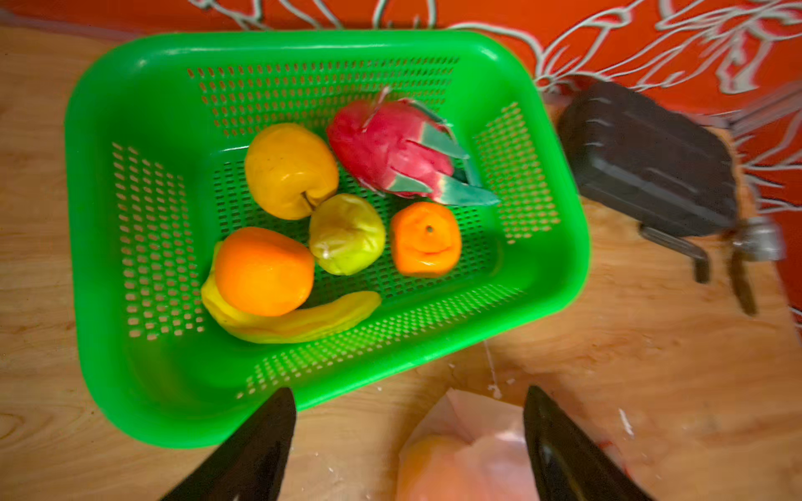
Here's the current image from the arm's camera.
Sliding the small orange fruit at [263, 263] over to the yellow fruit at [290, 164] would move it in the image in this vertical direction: up.
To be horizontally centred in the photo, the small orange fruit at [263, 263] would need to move right.
